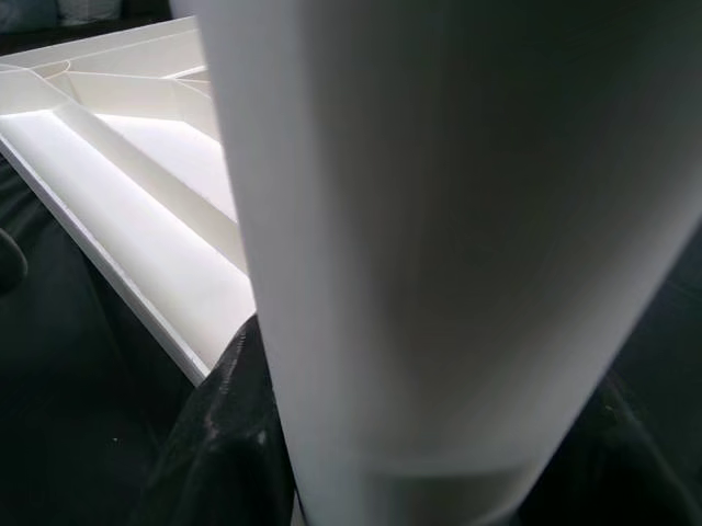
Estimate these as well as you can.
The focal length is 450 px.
Give me the range from the camera to pixel <199, 412>. Measure in centimeters.
Pixel <199, 412> lies at roughly 6.0 centimetres from the camera.
distance camera pixel <531, 162>
Measure in centimeters.
The range from the camera to pixel <531, 162> is 4.4 centimetres.
What's the z-distance of pixel <279, 436> from the camera (centimeters)?
Seen from the camera, pixel <279, 436> lies at a depth of 6.1 centimetres.
Pixel <532, 88> — depth (centimeters)?
The camera is separated from pixel <532, 88> by 4.1 centimetres.
What's the depth of pixel <438, 193> in this frame (centimeters)?
From the look of it, pixel <438, 193> is 4.6 centimetres from the camera.
Please tell me the depth of pixel <237, 353> as seen from the camera. Measure in centimeters.
The depth of pixel <237, 353> is 6.6 centimetres.
